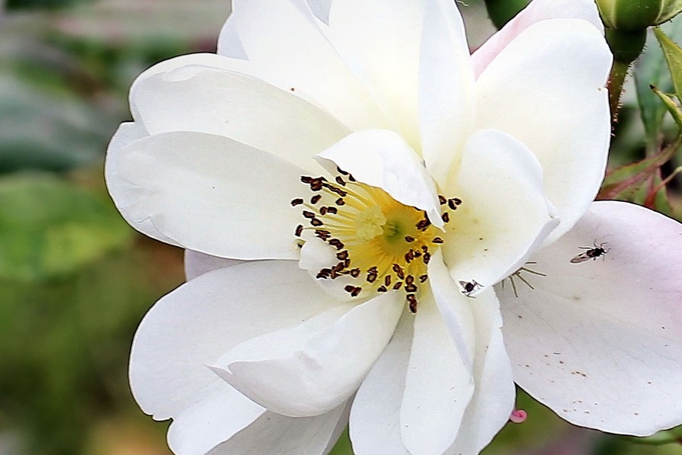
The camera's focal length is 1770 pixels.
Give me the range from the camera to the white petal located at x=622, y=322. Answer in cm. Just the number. 19
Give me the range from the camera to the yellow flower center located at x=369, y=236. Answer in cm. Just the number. 21
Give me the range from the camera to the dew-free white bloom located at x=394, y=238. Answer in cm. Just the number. 21
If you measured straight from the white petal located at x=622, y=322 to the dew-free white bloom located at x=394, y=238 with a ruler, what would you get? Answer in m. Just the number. 0.03
